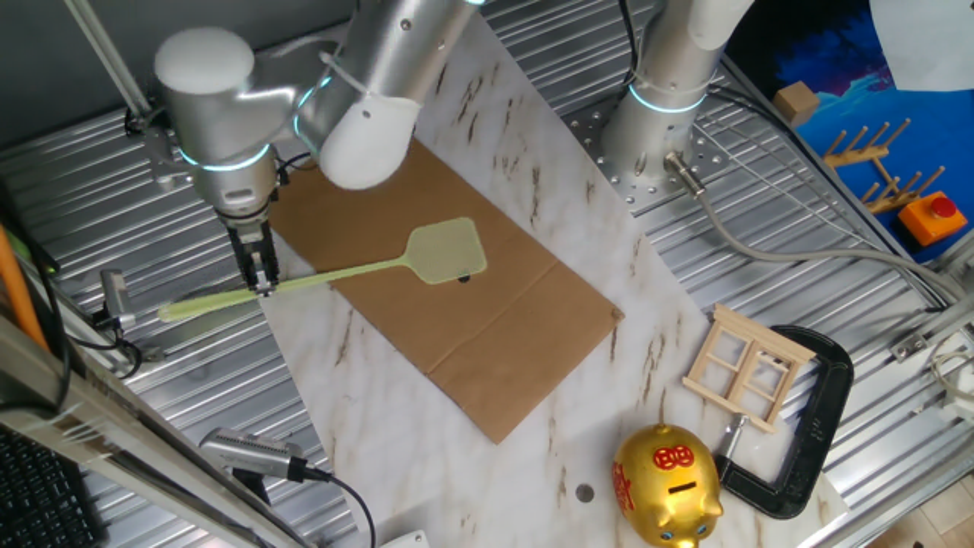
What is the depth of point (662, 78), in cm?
102.4
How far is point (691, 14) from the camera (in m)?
0.91
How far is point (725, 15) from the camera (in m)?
0.91
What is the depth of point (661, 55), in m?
1.00
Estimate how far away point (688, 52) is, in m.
0.97
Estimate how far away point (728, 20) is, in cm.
93.0
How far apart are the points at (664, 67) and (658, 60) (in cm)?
1.4
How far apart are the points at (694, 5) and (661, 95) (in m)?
0.18
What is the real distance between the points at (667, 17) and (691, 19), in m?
0.05
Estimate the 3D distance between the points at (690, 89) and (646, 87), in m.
0.06
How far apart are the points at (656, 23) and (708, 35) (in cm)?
7.8
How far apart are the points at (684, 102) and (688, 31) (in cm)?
14.4
